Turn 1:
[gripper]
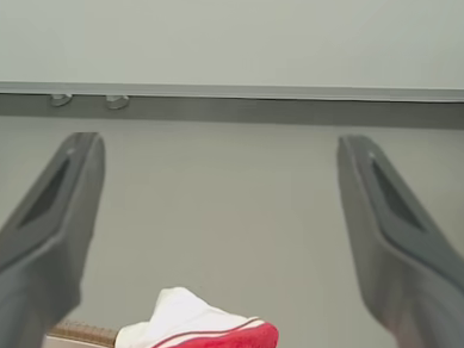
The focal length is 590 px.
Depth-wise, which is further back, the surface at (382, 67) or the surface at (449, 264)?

surface at (382, 67)

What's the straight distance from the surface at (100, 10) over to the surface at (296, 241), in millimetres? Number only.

376

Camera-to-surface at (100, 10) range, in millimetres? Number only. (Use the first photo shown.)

725

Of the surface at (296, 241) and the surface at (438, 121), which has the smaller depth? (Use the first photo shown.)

surface at (296, 241)

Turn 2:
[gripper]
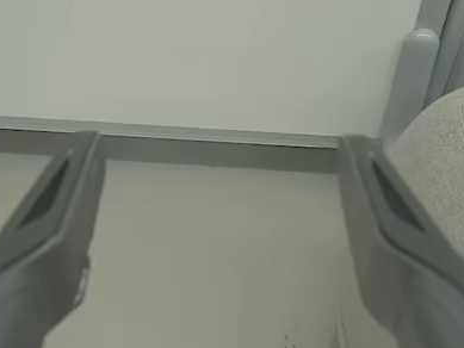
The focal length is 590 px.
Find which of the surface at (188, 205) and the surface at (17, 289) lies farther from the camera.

surface at (188, 205)

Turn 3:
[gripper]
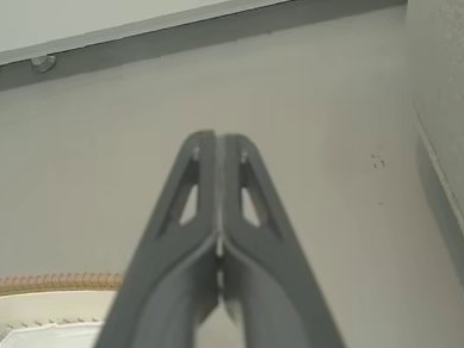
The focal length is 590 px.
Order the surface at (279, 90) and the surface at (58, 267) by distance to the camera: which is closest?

surface at (58, 267)

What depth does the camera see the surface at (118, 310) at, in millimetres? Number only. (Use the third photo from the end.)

638

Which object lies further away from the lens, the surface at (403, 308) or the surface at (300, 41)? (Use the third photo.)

surface at (300, 41)

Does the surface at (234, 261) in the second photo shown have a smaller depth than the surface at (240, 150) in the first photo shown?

yes

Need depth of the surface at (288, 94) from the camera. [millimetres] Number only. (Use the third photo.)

726

